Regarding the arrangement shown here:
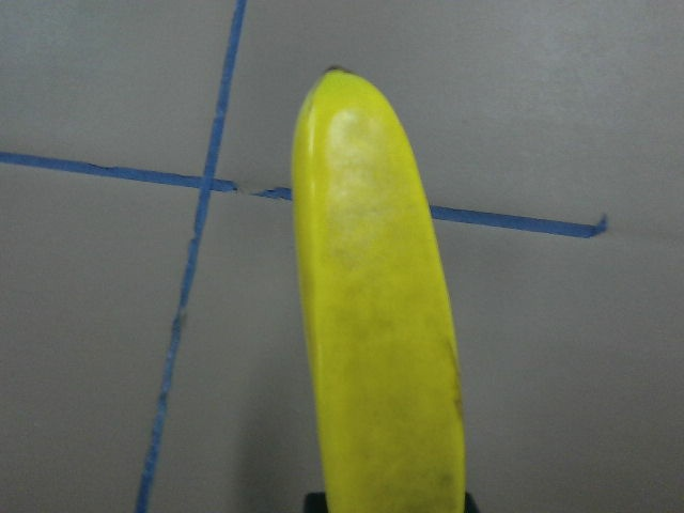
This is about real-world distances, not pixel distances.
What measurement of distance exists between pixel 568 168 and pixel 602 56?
9.3 centimetres

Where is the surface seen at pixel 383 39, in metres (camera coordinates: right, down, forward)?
(0.033, -0.179, 0.409)

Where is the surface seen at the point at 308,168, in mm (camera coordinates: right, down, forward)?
(-9, -23, 132)

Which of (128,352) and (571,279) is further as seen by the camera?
(128,352)

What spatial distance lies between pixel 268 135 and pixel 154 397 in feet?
0.76

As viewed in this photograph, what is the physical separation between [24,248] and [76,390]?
136mm

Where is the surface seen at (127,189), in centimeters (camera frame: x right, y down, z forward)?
(-18.6, -5.6, 42.7)

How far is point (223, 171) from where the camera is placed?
1.360 ft

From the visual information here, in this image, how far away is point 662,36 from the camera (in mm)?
373

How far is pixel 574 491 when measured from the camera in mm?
338

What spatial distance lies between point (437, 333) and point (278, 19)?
38.3 cm

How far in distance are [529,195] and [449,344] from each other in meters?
0.28

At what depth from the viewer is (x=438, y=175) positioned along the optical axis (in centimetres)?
38.5

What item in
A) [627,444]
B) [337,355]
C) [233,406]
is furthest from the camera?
[233,406]

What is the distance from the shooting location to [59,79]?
45.5 centimetres

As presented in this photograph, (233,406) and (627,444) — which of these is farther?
(233,406)

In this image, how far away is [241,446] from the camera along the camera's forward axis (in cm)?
37.9

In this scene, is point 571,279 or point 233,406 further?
point 233,406

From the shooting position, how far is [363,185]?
0.13 metres

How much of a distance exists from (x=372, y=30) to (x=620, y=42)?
0.19 meters

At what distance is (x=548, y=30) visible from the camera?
388 mm

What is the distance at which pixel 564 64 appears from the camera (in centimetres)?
38.2

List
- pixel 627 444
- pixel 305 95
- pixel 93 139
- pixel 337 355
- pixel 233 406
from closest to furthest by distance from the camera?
pixel 337 355
pixel 627 444
pixel 233 406
pixel 305 95
pixel 93 139
